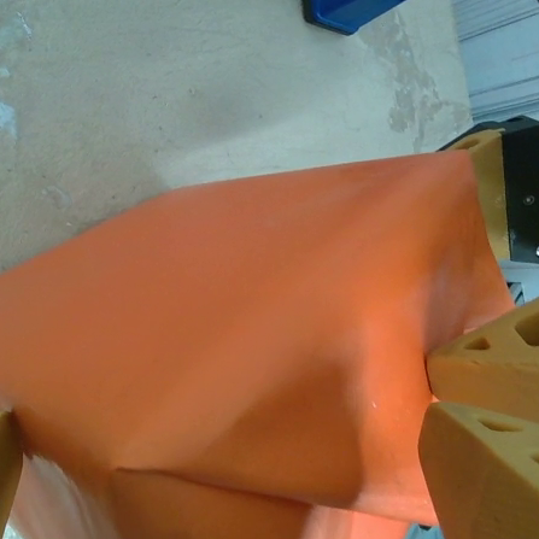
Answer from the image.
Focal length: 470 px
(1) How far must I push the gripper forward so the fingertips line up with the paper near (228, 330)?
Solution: 1.0 cm
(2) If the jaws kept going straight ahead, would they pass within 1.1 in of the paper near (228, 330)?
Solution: Yes
